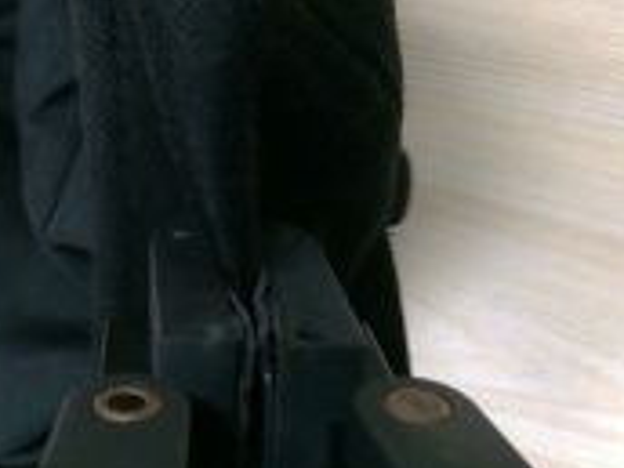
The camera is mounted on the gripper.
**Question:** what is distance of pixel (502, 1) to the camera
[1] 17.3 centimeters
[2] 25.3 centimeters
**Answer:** [2] 25.3 centimeters

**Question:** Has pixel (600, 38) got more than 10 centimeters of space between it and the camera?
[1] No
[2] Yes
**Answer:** [2] Yes

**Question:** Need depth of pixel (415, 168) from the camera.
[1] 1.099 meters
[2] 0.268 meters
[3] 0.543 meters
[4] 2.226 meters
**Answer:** [2] 0.268 meters

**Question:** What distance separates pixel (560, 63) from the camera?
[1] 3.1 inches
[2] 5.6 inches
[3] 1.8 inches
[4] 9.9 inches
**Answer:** [4] 9.9 inches

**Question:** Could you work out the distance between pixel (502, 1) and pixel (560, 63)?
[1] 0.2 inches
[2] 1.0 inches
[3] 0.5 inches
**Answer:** [2] 1.0 inches

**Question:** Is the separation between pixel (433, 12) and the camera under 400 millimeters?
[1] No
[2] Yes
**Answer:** [2] Yes

